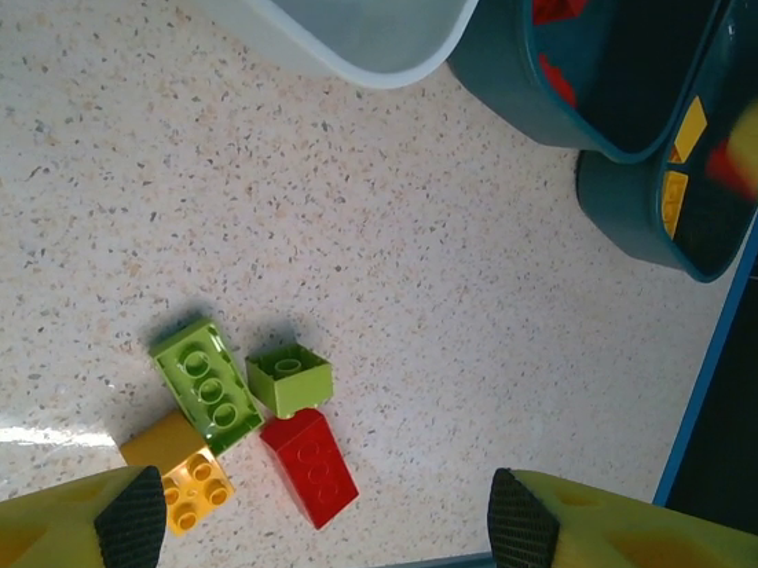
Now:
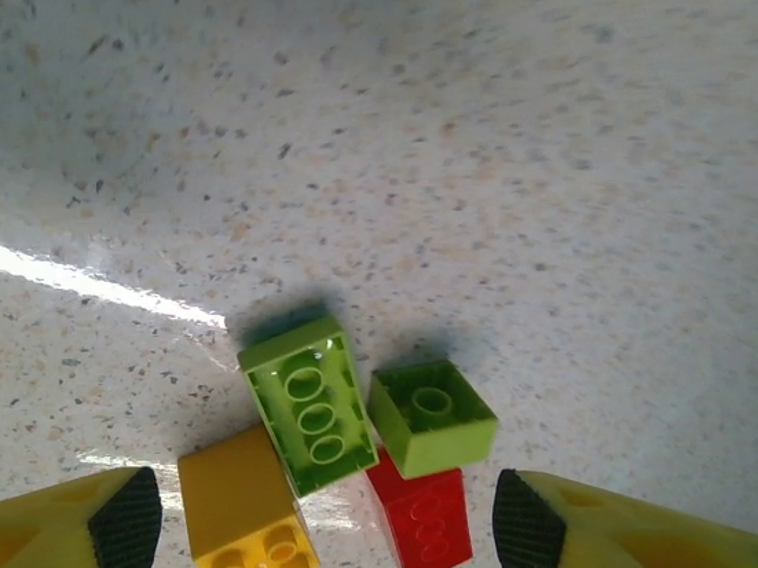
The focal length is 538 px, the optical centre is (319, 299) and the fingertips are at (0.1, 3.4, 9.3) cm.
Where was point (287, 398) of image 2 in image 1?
[187, 377]
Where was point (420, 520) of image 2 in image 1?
[307, 463]
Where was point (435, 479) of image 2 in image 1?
[306, 423]
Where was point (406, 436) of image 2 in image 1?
[272, 386]
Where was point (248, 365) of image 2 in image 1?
[155, 354]
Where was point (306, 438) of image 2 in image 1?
[207, 407]
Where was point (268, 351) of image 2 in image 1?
[167, 344]
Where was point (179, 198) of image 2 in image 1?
[93, 253]
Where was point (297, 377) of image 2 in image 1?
[191, 360]
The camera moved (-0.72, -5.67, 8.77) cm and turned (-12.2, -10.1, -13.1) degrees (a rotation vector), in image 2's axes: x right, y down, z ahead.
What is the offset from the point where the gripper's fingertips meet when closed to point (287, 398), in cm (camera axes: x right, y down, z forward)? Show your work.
Match in image 1: (187, 377)
Lens distortion: small
With the camera's turn undone = (187, 377) rotated by (12.2, 10.1, 13.1) degrees = (283, 242)
Parallax in y = 242 - 398 = -156 px
Pixels from centre = 242 - 299 = -57 px
Depth = (focal length * move down - pixels from centre * move ahead) / parallax = (538 * (-5.67) - (-57) * 8.77) / (-156) = (-3050.46 - (-499.89)) / (-156) = -2550.57 / (-156) = 16.3 cm
Right of the camera = (x - centre x) * depth / focal length = (287 - 319) * 16.3 / 538 = -1.0 cm
Down from the camera = (y - centre y) * depth / focal length = (398 - 299) * 16.3 / 538 = 3.0 cm
Offset = (right, down, depth) - fingertips = (-1.0, 3.0, 16.3) - (0.1, 3.4, 9.3) = (-1.1, -0.4, 7.0) cm
Between the fingers? no
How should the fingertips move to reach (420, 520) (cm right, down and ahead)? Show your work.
Match in image 1: (307, 463)
Lens distortion: small
With the camera's turn undone = (307, 463) rotated by (12.2, 10.1, 13.1) degrees = (378, 349)
Parallax in y = 349 - 520 = -171 px
Pixels from centre = 349 - 299 = 50 px
Depth = (focal length * move down - pixels from centre * move ahead) / parallax = (538 * (-5.67) - 50 * 8.77) / (-171) = (-3050.46 - 438.5) / (-171) = -3488.96 / (-171) = 20.4 cm
Right of the camera = (x - centre x) * depth / focal length = (420 - 319) * 20.4 / 538 = 3.8 cm
Down from the camera = (y - centre y) * depth / focal length = (520 - 299) * 20.4 / 538 = 8.4 cm
Offset = (right, down, depth) - fingertips = (3.8, 8.4, 20.4) - (0.1, 3.4, 9.3) = (3.7, 5.0, 11.1) cm
Between the fingers? no
